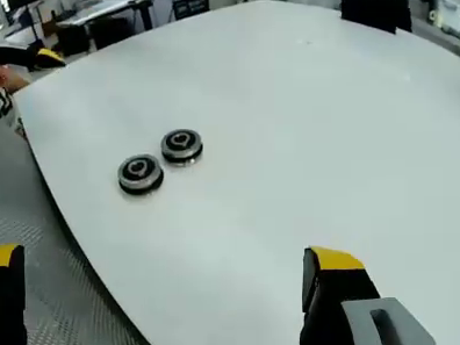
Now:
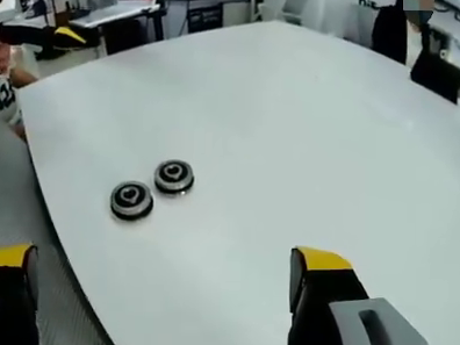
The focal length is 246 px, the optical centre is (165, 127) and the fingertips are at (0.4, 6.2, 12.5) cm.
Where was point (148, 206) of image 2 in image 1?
[158, 177]
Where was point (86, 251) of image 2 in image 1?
[97, 231]
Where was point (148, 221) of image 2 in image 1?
[158, 193]
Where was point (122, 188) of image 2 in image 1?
[129, 162]
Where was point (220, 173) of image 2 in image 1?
[226, 139]
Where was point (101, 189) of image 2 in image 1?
[107, 166]
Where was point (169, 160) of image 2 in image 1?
[174, 130]
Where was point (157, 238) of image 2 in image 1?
[169, 211]
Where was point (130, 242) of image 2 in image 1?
[141, 216]
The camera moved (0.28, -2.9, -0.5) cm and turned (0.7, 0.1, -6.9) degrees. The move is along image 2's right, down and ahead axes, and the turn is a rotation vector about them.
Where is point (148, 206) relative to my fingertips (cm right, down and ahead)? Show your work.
Same point in image 1: (158, 177)
Lens distortion: too large to triangulate
Depth ~ 23.2 cm
Right of the camera ~ -1.7 cm
Down from the camera ~ 7.7 cm
Offset = (right, down, depth) - fingertips = (-1.7, 7.7, 23.2) - (0.4, 6.2, 12.5) = (-2.1, 1.5, 10.7) cm
Between the fingers? no
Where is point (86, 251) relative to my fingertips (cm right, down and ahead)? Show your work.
Same point in image 1: (97, 231)
Lens distortion: too large to triangulate
Depth ~ 20.1 cm
Right of the camera ~ -7.4 cm
Down from the camera ~ 11.6 cm
Offset = (right, down, depth) - fingertips = (-7.4, 11.6, 20.1) - (0.4, 6.2, 12.5) = (-7.8, 5.4, 7.6) cm
Between the fingers? no
